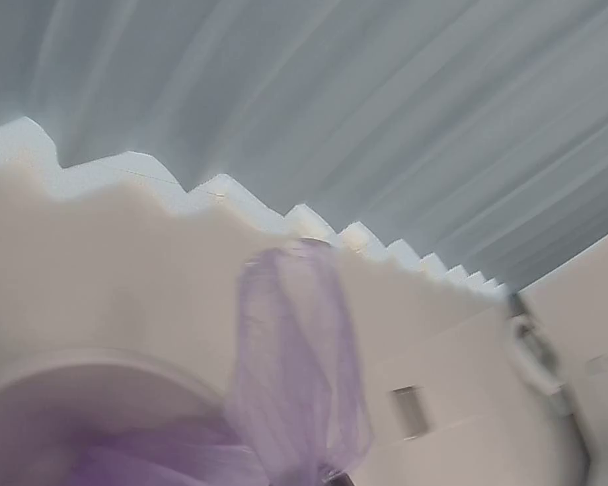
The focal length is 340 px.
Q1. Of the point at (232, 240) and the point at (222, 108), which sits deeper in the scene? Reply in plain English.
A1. The point at (232, 240), I'd say.

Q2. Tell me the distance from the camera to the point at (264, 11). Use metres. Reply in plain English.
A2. Roughly 0.432 meters from the viewpoint.

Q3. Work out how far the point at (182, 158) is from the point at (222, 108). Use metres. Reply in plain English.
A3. They're about 0.117 meters apart.

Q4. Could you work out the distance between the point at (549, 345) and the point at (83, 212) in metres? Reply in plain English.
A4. It comes to 1.950 meters.

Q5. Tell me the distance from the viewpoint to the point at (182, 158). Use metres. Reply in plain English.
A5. Looks like 0.570 meters.

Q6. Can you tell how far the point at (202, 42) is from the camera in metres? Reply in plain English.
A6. Estimated at 0.469 meters.

